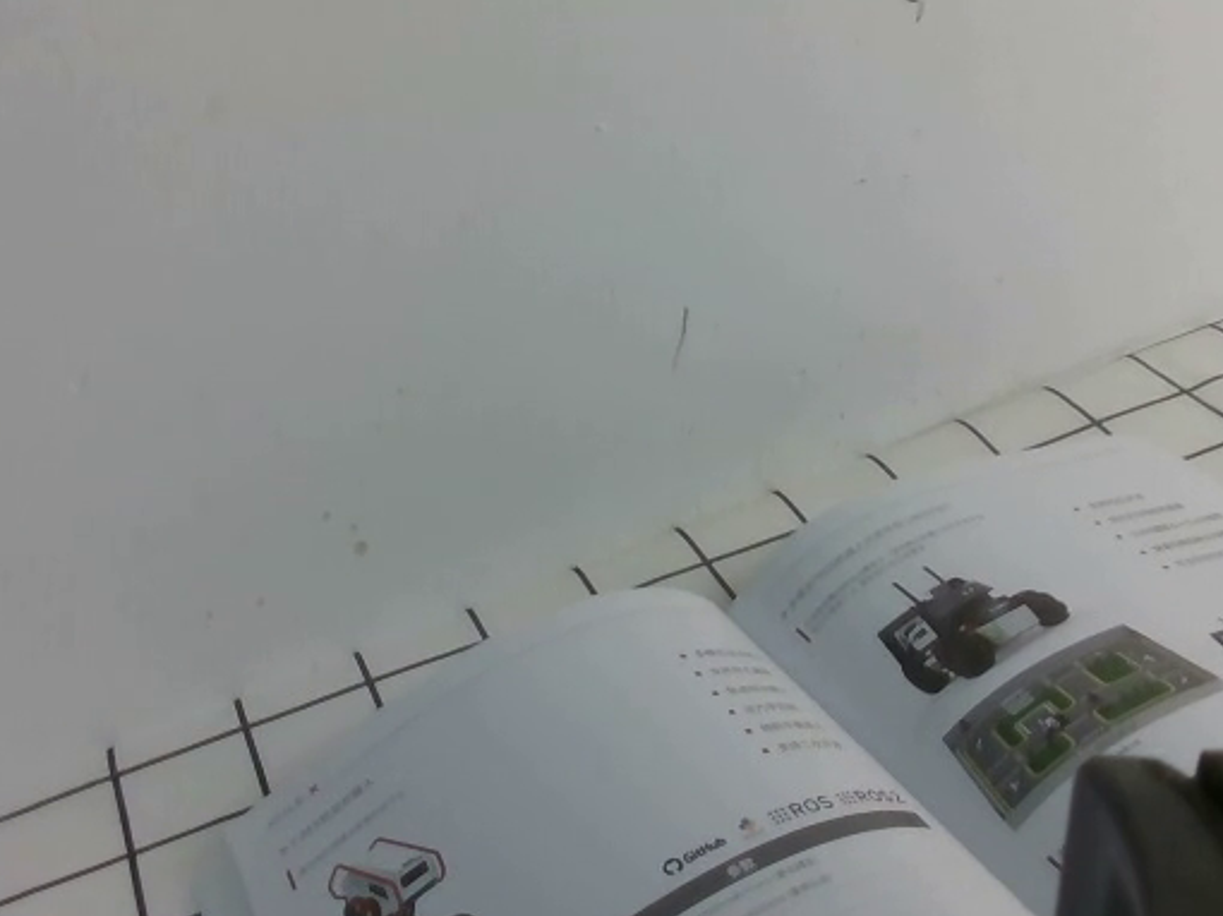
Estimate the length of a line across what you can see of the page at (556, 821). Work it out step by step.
Physical span: about 24.3 cm
Edge pixels: (238, 821), (931, 821)
Span in pixels = 931 - 238 = 693 px
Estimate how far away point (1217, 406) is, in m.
0.644
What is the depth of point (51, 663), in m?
0.544
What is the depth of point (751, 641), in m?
0.548
